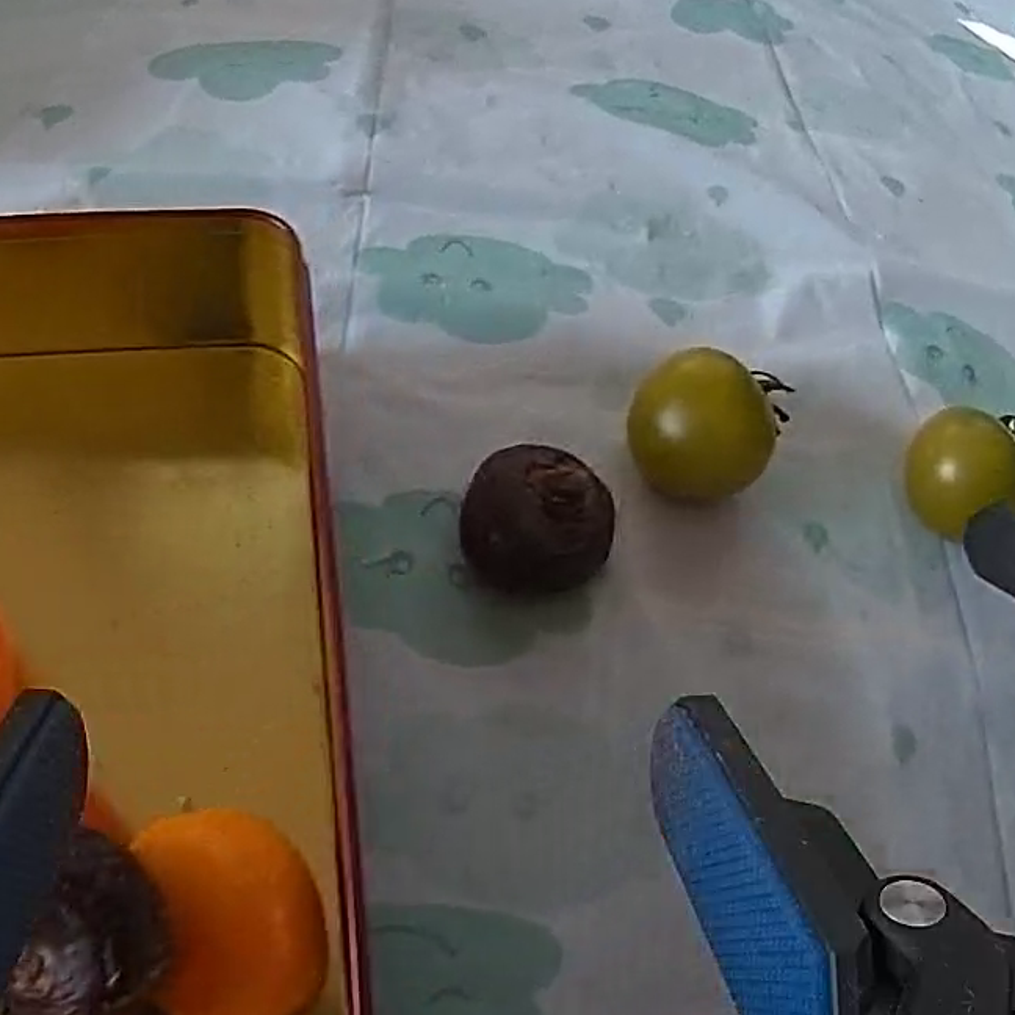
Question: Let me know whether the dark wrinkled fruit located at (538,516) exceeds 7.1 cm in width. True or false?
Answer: False.

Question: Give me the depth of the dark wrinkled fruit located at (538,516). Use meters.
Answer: ~0.206 m.

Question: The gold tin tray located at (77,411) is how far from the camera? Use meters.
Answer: ~0.237 m.

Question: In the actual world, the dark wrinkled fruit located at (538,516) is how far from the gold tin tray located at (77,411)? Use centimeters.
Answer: ~11.7 cm.

